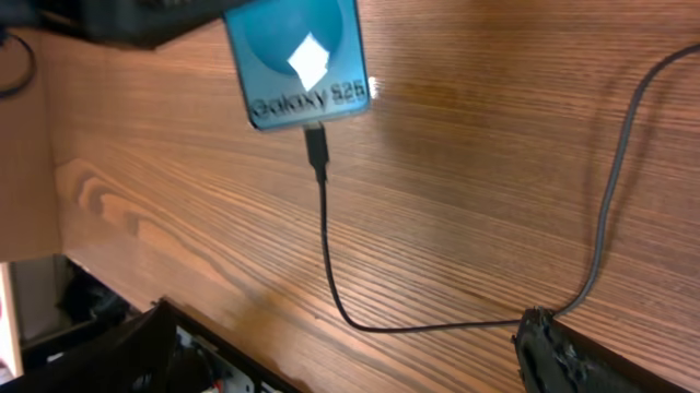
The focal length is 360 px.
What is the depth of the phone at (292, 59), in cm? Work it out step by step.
Physical size ≈ 6.6 cm
Endpoints: (237, 69), (362, 48)
Apparent size = √((362 - 237)² + (69 - 48)²) = 127 px
Distance from the camera = focal length · physical size / apparent size = 360 · 6.6 / 127 = 18.7 cm
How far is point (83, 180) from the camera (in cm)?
65.8
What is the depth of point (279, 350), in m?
0.430
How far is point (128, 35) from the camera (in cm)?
15.1
